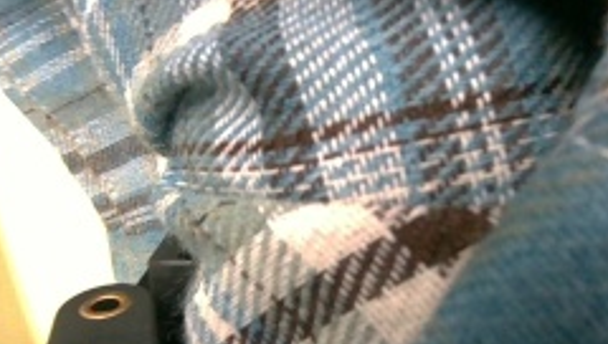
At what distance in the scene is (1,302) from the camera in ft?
0.44

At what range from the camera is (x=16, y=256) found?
0.14 meters

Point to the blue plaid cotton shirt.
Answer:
[469, 221]

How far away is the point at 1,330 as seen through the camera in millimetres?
131

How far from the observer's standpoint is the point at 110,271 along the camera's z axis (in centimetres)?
13.9

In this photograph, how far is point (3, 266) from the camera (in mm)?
142
